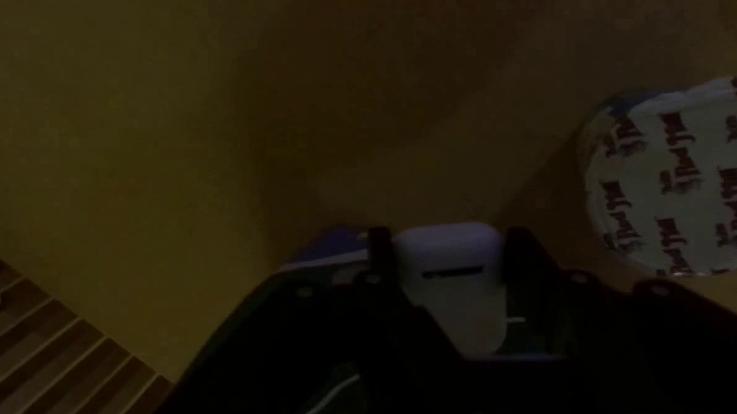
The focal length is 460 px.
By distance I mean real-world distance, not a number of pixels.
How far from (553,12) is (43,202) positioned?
1.413 ft

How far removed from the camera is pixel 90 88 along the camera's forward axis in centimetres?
35.4

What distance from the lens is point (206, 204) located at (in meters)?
0.369

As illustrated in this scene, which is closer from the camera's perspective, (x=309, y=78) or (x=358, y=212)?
(x=309, y=78)

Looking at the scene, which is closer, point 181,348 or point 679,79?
point 679,79

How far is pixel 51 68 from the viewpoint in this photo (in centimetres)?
35.5

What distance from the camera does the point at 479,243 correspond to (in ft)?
0.529

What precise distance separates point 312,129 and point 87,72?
0.182 meters

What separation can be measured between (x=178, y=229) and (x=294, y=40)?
0.186 meters

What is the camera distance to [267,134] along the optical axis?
337 millimetres

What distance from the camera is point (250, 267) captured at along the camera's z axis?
0.381m

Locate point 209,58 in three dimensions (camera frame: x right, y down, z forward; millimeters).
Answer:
(-113, -106, 325)

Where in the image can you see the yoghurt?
(683, 181)

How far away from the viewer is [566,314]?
0.358ft

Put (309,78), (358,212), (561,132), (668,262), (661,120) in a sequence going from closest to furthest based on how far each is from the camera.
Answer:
(661,120) < (668,262) < (561,132) < (309,78) < (358,212)

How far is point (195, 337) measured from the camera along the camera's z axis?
1.377ft

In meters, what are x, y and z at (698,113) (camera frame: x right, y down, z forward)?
(0.147, -0.042, 0.203)

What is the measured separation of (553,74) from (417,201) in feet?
0.398
